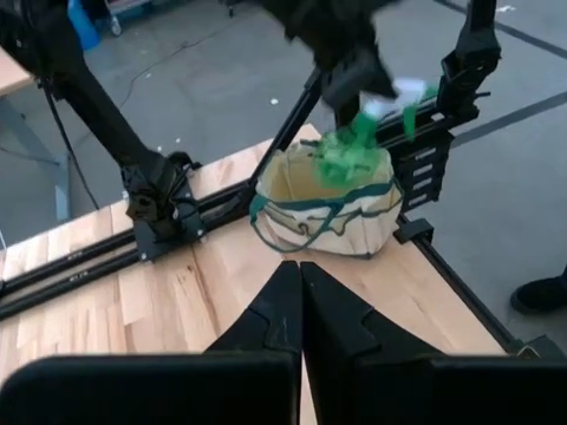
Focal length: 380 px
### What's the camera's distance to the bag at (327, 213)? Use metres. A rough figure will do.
Roughly 0.53 m.

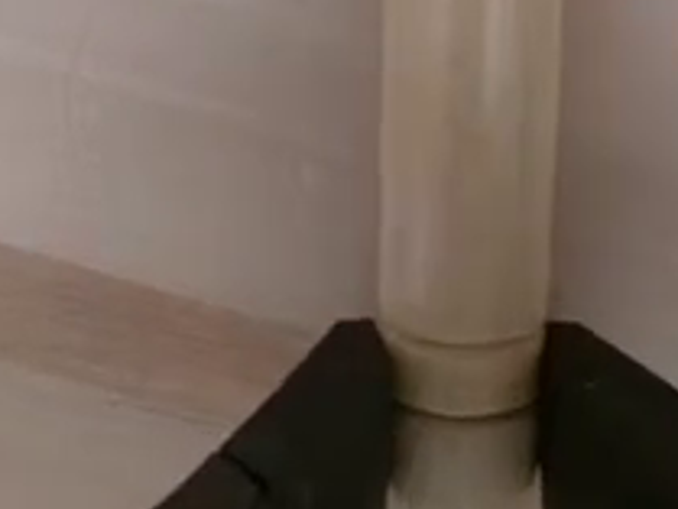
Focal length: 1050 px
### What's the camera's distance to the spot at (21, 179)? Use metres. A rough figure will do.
Roughly 0.12 m.

